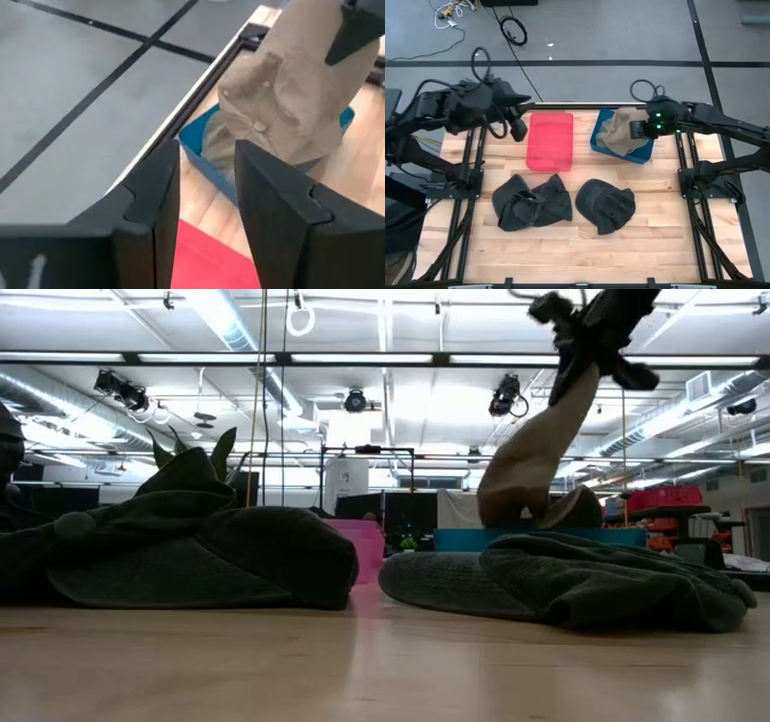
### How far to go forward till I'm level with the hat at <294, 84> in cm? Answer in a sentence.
Counting only the direction the gripper points, the hat at <294, 84> is ahead of the jaw tips by 33.6 centimeters.

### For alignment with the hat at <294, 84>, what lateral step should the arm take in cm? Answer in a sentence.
The left/right gap between the gripper fingers and the hat at <294, 84> measures 14.0 centimeters right.

